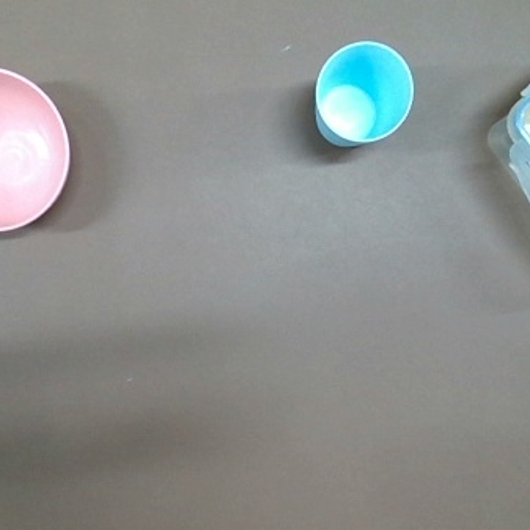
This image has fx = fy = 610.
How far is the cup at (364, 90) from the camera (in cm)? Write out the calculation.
Real span ≈ 8.8 cm
Edges: (364, 41), (364, 142)
Span in pixels = 142 − 41 = 101 px
Depth = focal length × real span / span in pixels = 610 × 8.8 / 101 = 53.1 cm
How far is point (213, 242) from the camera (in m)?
0.572
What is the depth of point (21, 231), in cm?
57.4
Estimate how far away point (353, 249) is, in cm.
57.1
